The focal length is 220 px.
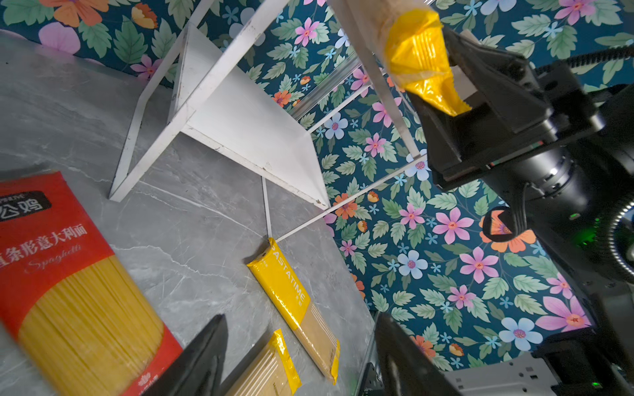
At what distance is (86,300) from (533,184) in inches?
15.95

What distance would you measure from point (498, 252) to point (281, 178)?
0.656 metres

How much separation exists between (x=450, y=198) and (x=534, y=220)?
49.9 cm

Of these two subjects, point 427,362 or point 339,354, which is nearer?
point 427,362

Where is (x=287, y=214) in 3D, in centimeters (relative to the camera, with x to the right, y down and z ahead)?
(-4.6, 3.6, 60.1)

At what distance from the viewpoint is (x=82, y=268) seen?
216 mm

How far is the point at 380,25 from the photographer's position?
134mm

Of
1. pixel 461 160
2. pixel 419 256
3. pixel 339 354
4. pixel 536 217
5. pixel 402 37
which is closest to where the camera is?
pixel 402 37

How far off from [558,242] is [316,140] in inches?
27.34

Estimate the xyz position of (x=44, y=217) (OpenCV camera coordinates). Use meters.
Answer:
(-0.250, 0.015, 0.211)

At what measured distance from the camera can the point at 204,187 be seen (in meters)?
0.418

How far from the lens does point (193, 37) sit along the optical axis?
0.994 ft

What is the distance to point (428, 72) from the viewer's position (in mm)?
121

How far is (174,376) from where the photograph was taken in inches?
2.45

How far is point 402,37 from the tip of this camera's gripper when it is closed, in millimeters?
147

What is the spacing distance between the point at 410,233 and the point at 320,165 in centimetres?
37.9

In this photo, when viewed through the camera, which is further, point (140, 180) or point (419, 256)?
point (419, 256)

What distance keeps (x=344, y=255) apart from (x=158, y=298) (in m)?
0.647

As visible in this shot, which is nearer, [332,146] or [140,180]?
[140,180]

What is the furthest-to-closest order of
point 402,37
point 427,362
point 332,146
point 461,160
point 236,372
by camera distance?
point 332,146 > point 236,372 > point 461,160 > point 402,37 > point 427,362

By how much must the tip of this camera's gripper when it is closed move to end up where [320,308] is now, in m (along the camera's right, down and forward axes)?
(0.038, 0.191, 0.435)

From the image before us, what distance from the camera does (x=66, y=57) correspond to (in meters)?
0.329

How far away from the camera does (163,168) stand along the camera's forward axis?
367 millimetres

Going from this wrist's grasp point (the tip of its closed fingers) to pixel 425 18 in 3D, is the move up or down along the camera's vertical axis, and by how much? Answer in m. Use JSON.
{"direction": "up", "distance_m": 0.143}

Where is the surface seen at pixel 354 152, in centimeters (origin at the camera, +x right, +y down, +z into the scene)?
(17.3, -15.6, 76.7)

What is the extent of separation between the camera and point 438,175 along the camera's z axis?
202 millimetres

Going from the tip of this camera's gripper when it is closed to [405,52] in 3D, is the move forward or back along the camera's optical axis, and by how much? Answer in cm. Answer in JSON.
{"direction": "forward", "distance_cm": 2.6}
